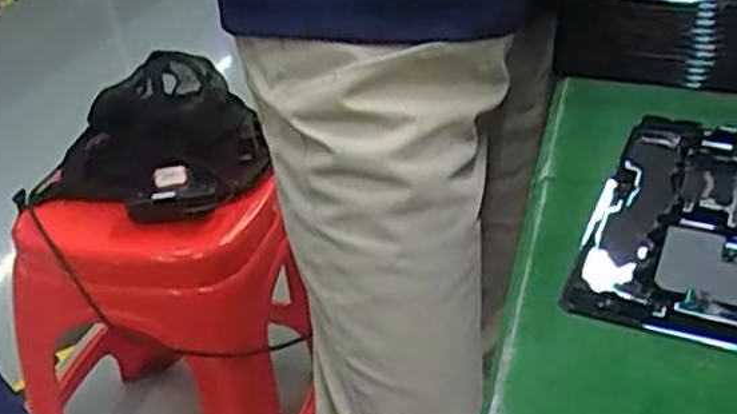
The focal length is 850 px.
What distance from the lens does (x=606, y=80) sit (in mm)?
684

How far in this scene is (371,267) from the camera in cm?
63.8

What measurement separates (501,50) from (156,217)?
511mm

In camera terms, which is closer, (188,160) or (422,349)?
(422,349)

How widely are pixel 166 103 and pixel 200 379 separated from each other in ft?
1.097

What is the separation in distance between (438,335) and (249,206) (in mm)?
427

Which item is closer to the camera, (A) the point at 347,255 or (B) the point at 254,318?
(A) the point at 347,255

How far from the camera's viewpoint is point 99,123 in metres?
1.057

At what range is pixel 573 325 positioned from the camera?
41.8 centimetres

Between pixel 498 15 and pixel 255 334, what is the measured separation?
550 mm

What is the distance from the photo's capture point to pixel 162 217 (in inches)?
39.15

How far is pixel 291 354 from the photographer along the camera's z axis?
4.806 feet

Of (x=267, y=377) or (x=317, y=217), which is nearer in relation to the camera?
(x=317, y=217)

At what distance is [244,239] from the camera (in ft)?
3.336

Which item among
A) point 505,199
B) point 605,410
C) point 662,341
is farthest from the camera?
point 505,199

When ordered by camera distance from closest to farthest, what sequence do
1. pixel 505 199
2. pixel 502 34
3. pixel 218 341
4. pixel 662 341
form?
pixel 662 341 < pixel 502 34 < pixel 505 199 < pixel 218 341

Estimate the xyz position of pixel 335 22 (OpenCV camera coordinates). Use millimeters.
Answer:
(-24, -136, 620)

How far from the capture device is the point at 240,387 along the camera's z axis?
1009 millimetres

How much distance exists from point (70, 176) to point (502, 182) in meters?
0.550

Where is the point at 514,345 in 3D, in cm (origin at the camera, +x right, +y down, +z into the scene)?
(7.0, 6.6, 40.5)

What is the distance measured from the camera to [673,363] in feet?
1.288

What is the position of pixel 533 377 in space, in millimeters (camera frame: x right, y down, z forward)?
(76, 78, 390)

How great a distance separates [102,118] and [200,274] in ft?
0.790
